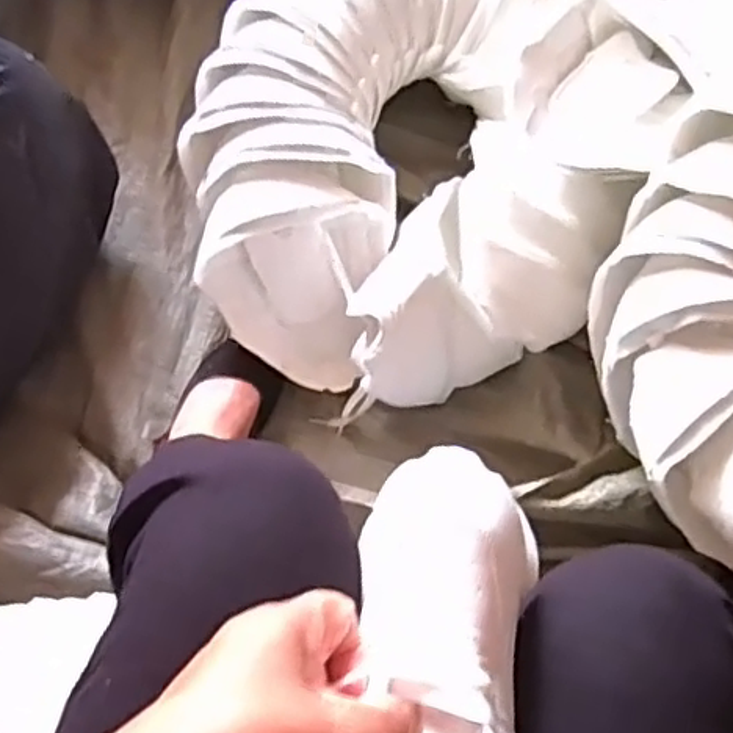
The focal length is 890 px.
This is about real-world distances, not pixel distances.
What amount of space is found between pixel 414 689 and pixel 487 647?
0.037 metres

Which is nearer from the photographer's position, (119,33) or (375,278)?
(375,278)

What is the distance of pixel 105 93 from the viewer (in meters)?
1.081

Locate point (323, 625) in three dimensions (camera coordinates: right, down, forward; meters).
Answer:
(-0.018, 0.106, 0.363)

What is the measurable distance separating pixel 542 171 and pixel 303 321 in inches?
11.07

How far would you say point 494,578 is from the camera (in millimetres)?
389

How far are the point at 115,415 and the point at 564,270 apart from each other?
479 millimetres

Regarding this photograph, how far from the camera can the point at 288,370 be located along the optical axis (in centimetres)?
92.0

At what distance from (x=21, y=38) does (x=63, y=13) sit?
0.089 m

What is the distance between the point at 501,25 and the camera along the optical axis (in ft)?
3.063

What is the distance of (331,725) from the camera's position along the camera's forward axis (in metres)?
0.318

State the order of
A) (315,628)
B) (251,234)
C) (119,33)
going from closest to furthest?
(315,628)
(251,234)
(119,33)

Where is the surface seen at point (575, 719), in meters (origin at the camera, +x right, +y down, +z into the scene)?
(0.091, 0.153, 0.384)

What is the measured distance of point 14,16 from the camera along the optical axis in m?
1.145

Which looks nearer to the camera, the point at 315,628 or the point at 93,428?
the point at 315,628

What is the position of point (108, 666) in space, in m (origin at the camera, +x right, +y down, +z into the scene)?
(-0.117, 0.137, 0.406)

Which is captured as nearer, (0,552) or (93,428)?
(0,552)

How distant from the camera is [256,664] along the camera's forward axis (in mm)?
334

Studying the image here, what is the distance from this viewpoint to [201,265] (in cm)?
87.7

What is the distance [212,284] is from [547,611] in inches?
21.78

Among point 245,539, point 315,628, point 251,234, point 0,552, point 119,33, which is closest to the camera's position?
point 315,628

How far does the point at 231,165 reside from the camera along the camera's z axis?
926 millimetres

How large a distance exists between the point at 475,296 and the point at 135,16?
591mm
